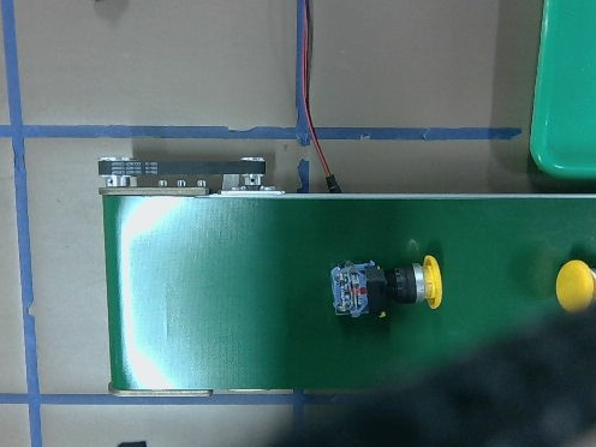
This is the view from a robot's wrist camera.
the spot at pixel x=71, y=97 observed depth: 0.460 metres.
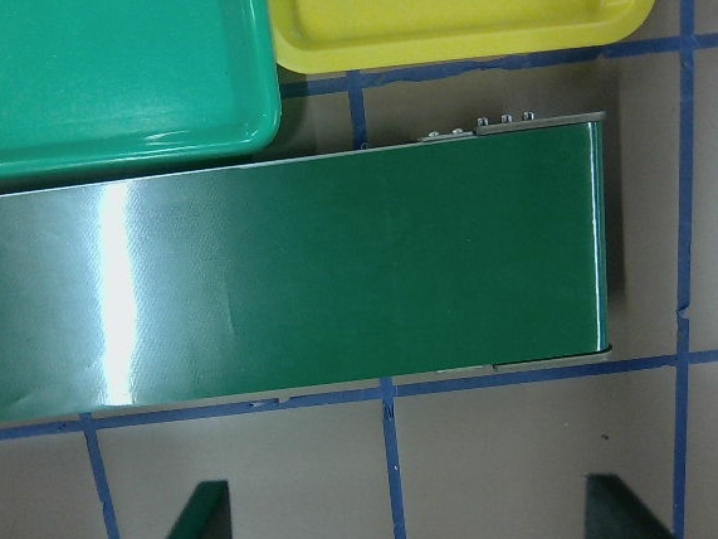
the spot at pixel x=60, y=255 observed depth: 0.373 metres.
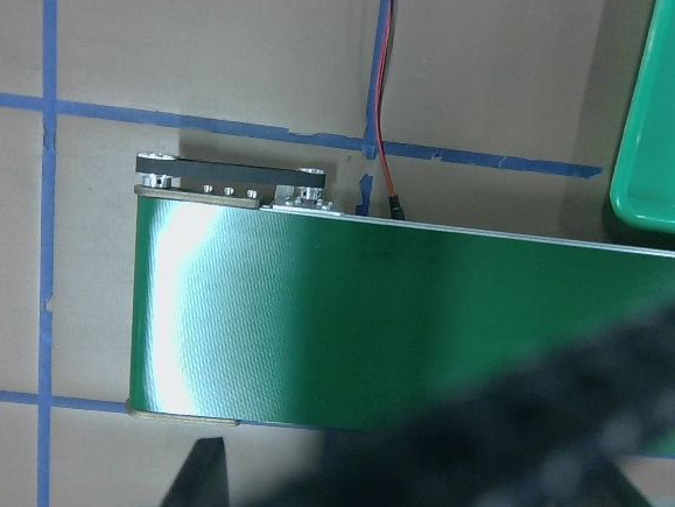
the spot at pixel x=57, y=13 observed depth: 0.389 metres.
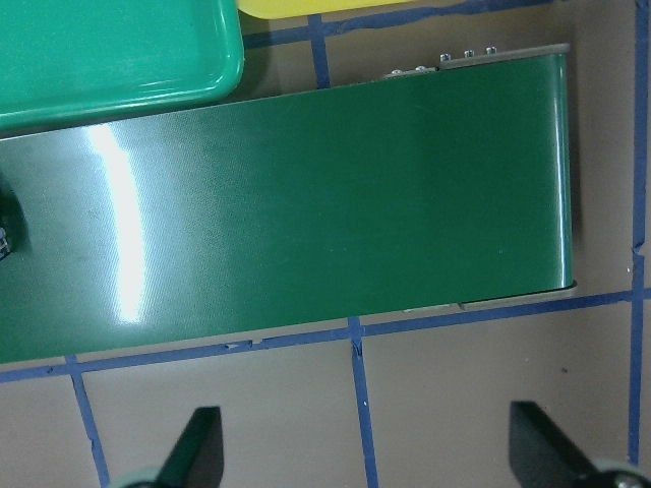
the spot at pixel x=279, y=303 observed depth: 0.317 metres.
